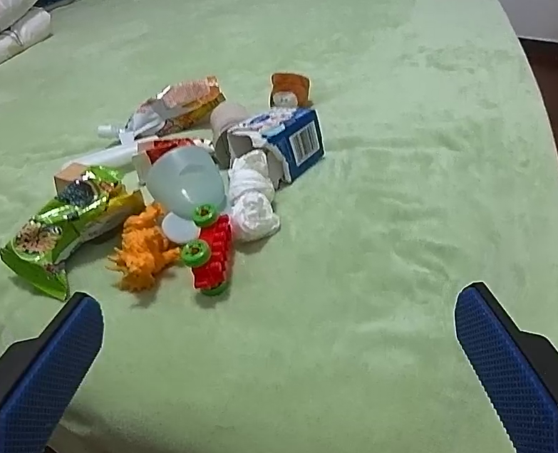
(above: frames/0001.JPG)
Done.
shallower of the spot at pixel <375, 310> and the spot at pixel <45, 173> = The spot at pixel <375, 310>
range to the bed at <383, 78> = 58 centimetres
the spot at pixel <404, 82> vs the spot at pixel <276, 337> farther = The spot at pixel <404, 82>
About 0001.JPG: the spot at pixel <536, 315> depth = 28 centimetres
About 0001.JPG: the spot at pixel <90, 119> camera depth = 61 centimetres
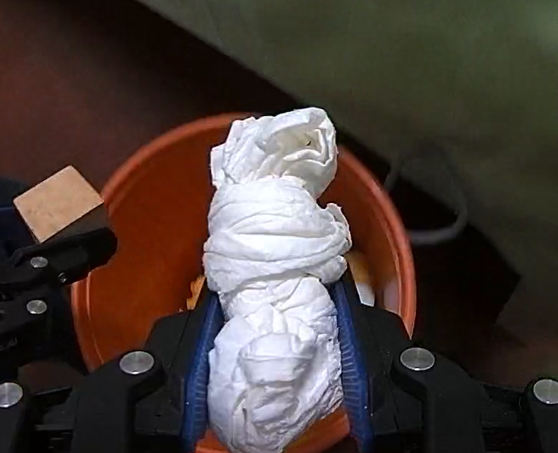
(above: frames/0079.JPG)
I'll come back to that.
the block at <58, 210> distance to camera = 18 centimetres
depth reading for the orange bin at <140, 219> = 35 centimetres
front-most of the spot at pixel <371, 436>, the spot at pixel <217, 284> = The spot at pixel <371, 436>
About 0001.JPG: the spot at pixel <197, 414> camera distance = 24 centimetres
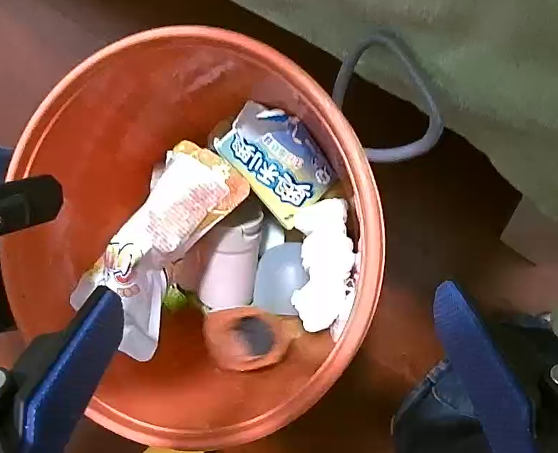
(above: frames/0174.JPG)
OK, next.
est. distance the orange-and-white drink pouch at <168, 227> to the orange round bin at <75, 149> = 10 centimetres
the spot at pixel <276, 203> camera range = 29 centimetres
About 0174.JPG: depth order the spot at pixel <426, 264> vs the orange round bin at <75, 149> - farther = The spot at pixel <426, 264>
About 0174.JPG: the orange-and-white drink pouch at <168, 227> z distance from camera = 26 centimetres
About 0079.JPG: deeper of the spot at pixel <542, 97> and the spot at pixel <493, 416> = The spot at pixel <542, 97>
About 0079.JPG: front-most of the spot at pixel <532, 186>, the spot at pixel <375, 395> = The spot at pixel <375, 395>
